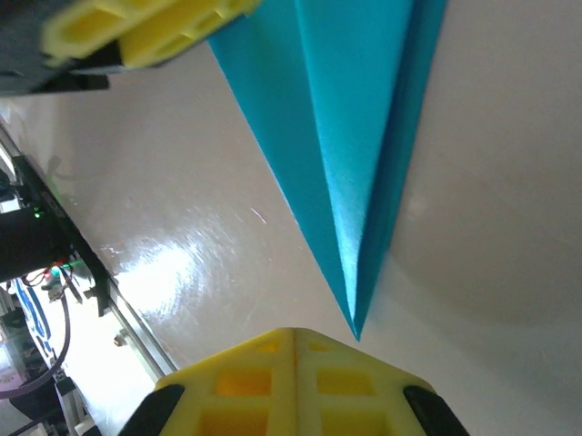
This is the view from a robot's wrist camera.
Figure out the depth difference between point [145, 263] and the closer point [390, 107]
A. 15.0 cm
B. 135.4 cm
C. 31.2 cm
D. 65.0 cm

A. 15.0 cm

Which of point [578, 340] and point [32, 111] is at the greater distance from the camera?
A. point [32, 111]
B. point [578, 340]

A. point [32, 111]

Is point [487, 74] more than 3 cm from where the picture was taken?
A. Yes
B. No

A. Yes

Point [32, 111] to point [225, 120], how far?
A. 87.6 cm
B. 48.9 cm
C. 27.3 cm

C. 27.3 cm

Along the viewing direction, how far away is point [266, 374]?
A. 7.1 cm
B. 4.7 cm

A. 7.1 cm

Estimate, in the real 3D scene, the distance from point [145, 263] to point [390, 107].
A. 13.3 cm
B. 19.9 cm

B. 19.9 cm

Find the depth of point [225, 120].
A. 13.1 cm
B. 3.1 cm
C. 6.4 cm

A. 13.1 cm

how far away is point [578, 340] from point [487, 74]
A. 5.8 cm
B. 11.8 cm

A. 5.8 cm

